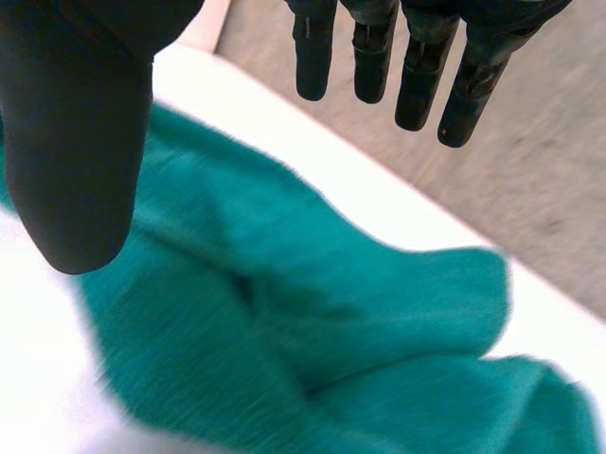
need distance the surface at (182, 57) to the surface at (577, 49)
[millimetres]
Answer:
About 658 mm.
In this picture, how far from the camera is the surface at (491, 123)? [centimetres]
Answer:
About 57.8 cm.
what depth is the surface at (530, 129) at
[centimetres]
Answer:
About 54.9 cm.
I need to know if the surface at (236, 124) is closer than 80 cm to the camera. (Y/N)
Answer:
Y.
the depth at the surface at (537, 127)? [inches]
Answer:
About 21.4 in.
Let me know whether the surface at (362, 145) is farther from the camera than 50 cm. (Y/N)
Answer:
Y.
